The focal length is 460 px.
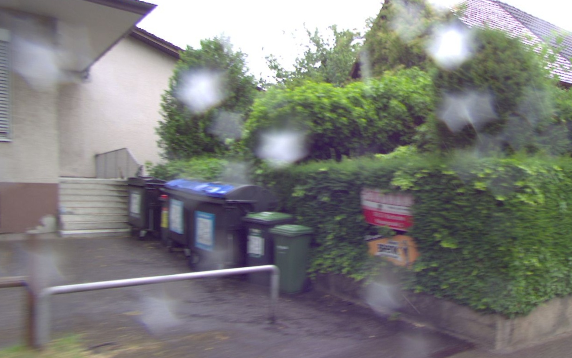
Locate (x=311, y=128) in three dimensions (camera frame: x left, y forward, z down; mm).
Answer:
(-427, 7658, -804)

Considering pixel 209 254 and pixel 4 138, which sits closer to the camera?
pixel 209 254

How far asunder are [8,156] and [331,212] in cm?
808

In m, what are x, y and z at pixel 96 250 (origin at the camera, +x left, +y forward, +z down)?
(3.50, 8.89, 1.29)

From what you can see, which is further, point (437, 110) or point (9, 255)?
point (9, 255)

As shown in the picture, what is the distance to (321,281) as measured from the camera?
22.1ft

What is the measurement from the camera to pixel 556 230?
184 inches

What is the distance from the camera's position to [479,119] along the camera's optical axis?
4928mm

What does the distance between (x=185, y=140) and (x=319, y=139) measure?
17.3 ft

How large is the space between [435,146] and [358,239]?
5.11 feet

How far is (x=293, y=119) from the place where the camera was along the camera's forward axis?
25.6 ft

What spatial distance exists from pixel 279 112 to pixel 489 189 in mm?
4316

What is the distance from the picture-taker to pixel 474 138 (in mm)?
5026

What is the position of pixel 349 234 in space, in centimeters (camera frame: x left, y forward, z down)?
(-89, 629, 74)

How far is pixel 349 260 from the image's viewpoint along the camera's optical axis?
6220 mm

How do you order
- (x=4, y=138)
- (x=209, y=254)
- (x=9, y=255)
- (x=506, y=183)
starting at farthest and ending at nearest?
(x=4, y=138)
(x=9, y=255)
(x=209, y=254)
(x=506, y=183)

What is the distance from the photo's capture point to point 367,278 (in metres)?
5.96

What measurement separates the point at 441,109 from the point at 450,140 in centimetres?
35

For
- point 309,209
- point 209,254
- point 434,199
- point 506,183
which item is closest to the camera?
point 506,183

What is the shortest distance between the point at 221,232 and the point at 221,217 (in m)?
0.22

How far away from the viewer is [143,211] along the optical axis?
10.4 metres

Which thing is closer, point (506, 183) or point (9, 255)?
point (506, 183)

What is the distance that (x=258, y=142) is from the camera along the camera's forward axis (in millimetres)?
8903
